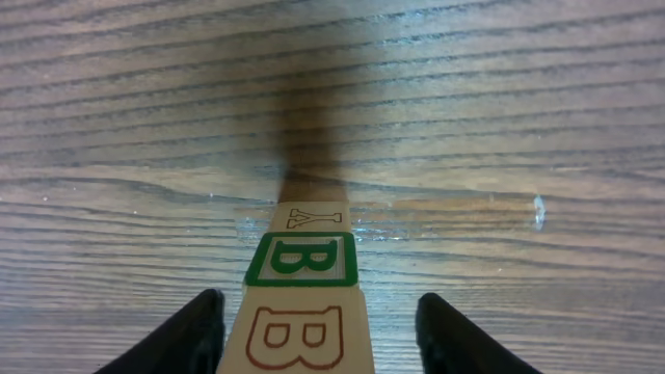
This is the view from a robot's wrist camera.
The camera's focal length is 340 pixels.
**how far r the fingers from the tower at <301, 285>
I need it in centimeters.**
approx. 1.6 cm

